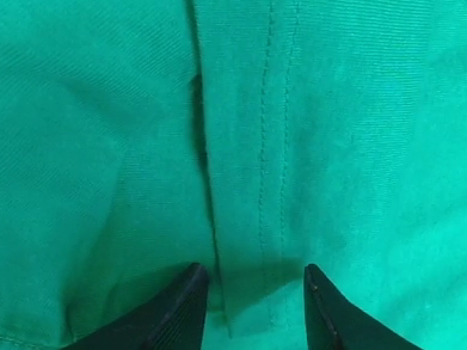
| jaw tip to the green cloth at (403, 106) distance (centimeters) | 6.9 |
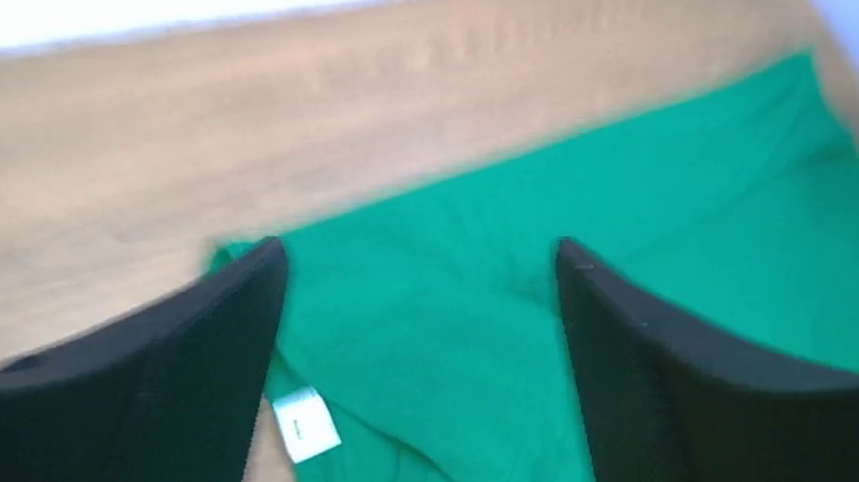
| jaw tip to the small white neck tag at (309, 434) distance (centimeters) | 25.7 |
